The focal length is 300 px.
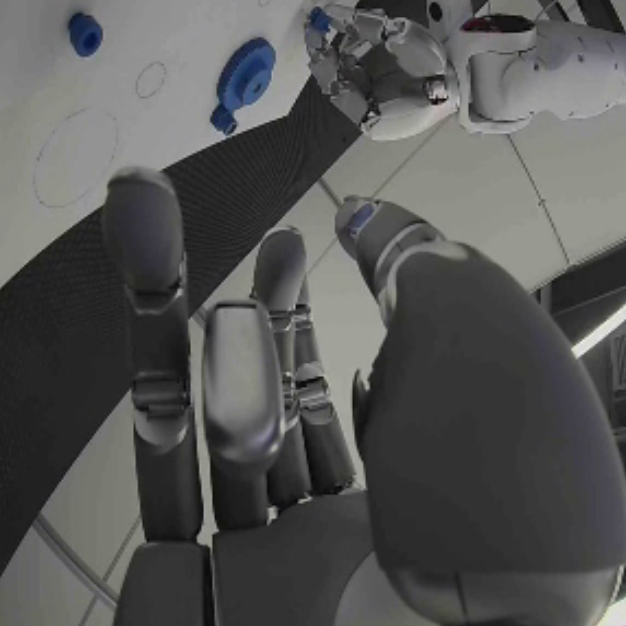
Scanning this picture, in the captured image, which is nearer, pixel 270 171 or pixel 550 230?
pixel 270 171

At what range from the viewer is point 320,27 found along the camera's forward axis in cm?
23.7

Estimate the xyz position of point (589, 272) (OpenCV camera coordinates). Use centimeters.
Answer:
(207.4, -26.8, 158.2)

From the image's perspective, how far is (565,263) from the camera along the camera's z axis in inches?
42.66

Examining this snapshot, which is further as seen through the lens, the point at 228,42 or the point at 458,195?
the point at 458,195

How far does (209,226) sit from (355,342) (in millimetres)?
720

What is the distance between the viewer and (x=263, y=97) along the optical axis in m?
0.33

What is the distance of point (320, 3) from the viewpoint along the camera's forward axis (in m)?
0.24

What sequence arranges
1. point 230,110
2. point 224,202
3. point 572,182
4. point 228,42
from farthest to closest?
1. point 572,182
2. point 224,202
3. point 230,110
4. point 228,42

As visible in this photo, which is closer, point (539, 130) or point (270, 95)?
point (270, 95)

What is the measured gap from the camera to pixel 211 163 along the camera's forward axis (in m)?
0.36

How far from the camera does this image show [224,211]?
1.760 feet

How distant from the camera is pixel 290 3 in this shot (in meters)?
0.21

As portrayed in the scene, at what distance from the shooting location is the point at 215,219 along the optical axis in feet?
1.73

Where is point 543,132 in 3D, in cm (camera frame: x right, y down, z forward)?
(108.4, -72.6, 103.7)

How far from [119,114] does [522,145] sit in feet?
5.12

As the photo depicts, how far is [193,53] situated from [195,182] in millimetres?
190

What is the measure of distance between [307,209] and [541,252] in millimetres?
1132

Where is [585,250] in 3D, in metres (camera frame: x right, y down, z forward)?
(1.313, -0.261, 1.025)

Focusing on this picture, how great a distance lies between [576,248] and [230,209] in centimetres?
151.9

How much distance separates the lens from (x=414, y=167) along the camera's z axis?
122.1 centimetres

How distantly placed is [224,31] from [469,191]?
1.33 m

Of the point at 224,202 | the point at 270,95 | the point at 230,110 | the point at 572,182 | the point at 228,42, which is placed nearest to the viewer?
the point at 228,42
